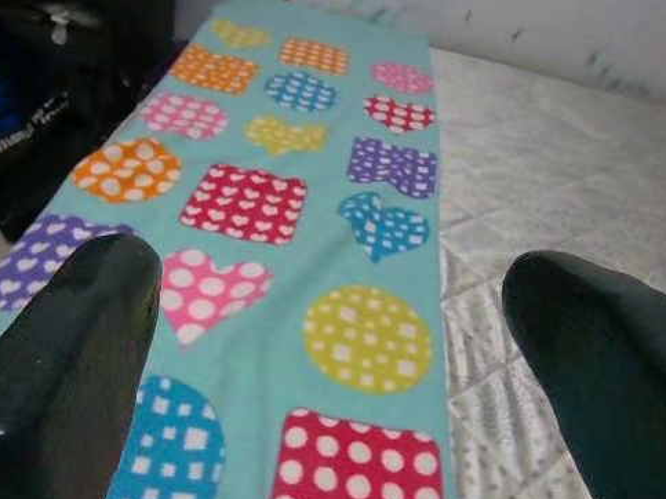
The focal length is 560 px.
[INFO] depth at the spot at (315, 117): 36.4 inches.
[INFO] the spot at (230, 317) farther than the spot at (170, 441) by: 4.4 inches.
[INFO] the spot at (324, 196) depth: 30.0 inches.
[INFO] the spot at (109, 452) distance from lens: 3.1 inches.
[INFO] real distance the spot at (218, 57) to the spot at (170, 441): 29.9 inches.
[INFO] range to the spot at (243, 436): 18.5 inches.
